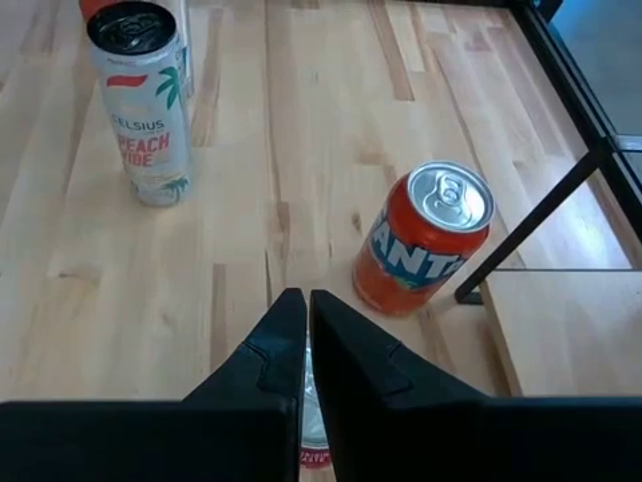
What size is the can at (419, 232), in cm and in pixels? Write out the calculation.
Physical size ≈ 12.5 cm
Opposite edges: (359, 295), (476, 174)
Apparent size = √((476 - 359)² + (295 - 174)²) = 168 px
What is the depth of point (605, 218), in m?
0.424
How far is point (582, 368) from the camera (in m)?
0.292
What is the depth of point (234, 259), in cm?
36.4
